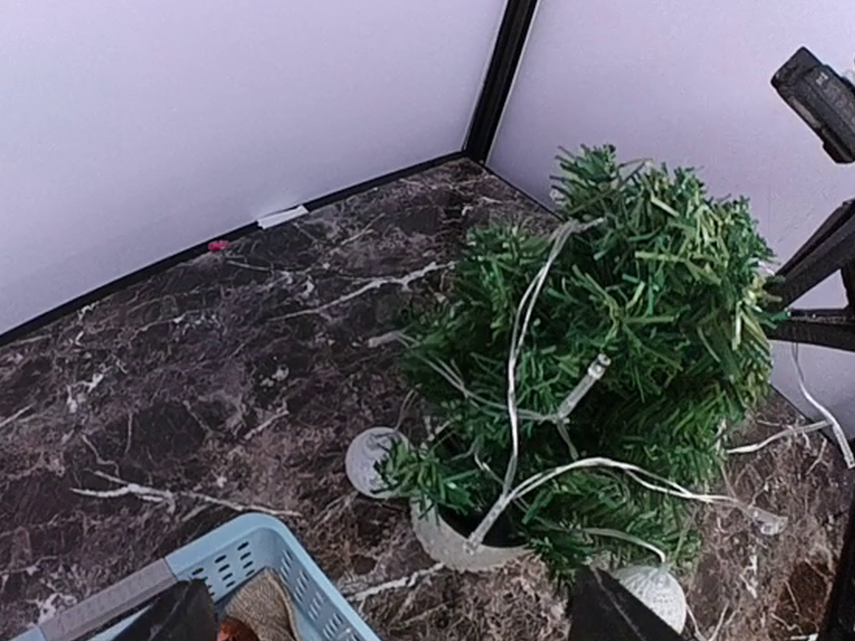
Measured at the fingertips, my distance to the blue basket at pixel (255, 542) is 206 millimetres.
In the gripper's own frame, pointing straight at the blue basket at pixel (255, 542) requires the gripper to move down.
